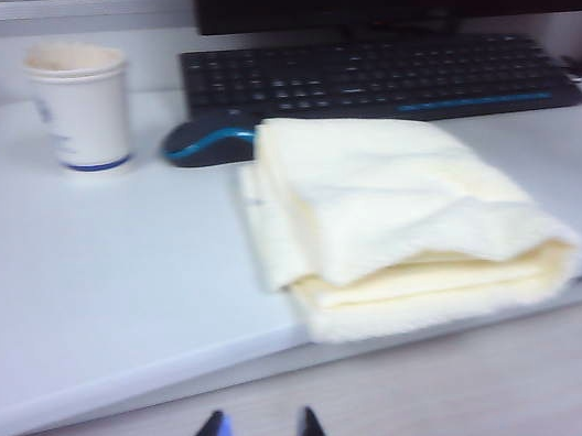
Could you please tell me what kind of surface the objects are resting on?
They are resting on a white desk or tabletop.
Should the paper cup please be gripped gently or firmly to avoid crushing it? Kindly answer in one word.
Gently
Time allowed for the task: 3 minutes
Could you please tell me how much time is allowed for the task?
3 minutes
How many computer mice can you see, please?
There is one computer mouse.
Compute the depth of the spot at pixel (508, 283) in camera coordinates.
Approximately 29.8 centimetres.
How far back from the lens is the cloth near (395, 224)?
Approximately 30.1 centimetres.
